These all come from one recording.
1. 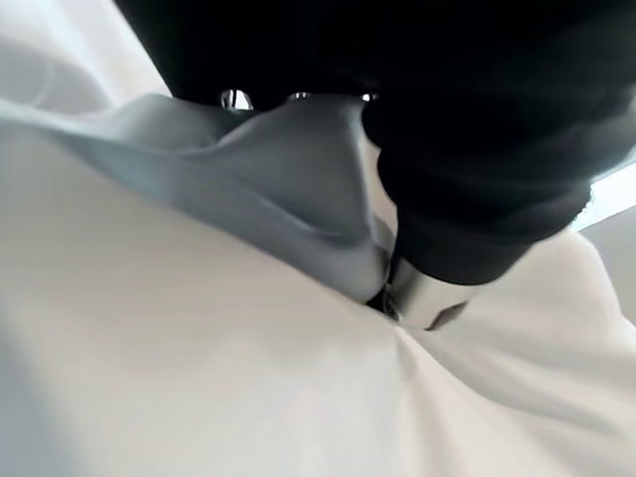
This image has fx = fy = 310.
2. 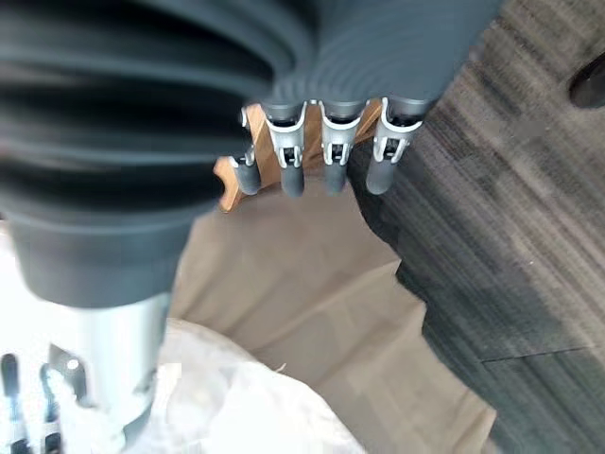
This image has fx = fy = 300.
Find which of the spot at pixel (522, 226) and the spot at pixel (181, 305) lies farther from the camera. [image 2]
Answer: The more distant is the spot at pixel (522, 226).
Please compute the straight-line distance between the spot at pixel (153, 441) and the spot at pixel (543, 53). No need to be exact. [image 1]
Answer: Around 13 centimeters.
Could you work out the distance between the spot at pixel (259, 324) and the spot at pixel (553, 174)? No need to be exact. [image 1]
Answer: They're about 10 centimeters apart.
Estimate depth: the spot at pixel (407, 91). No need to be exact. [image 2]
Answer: Somewhere near 8 centimeters.
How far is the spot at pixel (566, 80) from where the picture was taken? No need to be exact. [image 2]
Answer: Around 50 centimeters.
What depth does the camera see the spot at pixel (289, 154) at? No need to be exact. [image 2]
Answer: Around 16 centimeters.
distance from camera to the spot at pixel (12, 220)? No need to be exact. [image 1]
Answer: Around 11 centimeters.
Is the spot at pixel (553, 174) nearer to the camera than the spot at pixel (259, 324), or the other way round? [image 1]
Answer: The spot at pixel (553, 174) is closest.
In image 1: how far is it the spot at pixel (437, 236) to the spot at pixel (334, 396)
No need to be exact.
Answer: Around 8 centimeters, point to point.
